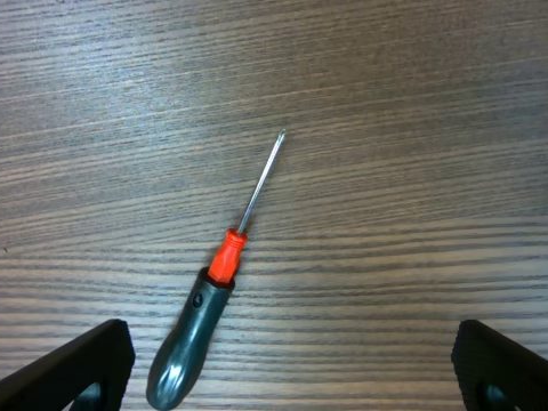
which direction should the robot hand go, and how much, to face the screwdriver straight on
Measure in millimeters. A rough figure will do.
Left 53 mm, then down 68 mm
how far do I still have to push forward to be even with the screwdriver
Measure in millimeters. A rough figure will do.
About 52 mm
